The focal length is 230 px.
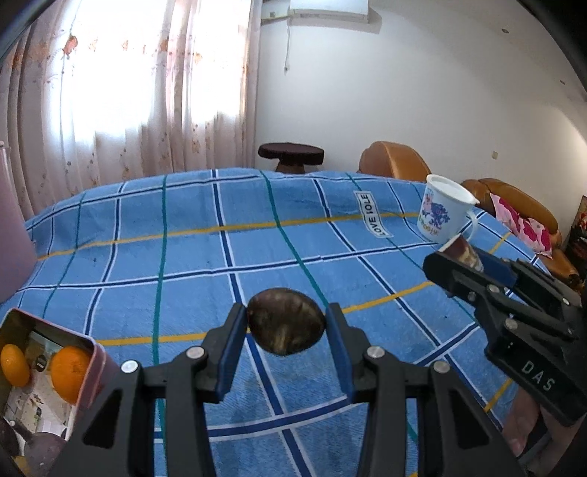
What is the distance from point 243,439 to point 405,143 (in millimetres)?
2598

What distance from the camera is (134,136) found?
0.889 meters

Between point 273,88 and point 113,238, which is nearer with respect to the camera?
point 113,238

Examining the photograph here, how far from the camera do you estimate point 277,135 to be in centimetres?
230.6

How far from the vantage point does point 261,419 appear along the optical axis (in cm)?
10.9

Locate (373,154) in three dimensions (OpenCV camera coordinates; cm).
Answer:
(58.8, -61.9, 152.3)

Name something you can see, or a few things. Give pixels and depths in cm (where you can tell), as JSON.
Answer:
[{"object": "open pink tin", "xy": [88, 347]}, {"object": "counter", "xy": [188, 239], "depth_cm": 26.6}]

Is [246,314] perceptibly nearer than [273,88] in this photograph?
Yes

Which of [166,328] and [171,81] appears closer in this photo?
[166,328]

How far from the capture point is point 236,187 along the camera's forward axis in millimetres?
313

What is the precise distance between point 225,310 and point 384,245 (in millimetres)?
232

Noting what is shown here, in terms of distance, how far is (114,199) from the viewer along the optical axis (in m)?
0.258

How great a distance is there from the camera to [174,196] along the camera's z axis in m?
0.286

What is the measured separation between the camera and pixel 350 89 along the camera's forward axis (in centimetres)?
192.8

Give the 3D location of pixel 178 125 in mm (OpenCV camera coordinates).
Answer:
(-702, -717, 1162)

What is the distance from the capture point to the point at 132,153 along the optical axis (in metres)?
0.904

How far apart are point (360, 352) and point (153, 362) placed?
0.488ft

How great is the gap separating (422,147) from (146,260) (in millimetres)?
2617
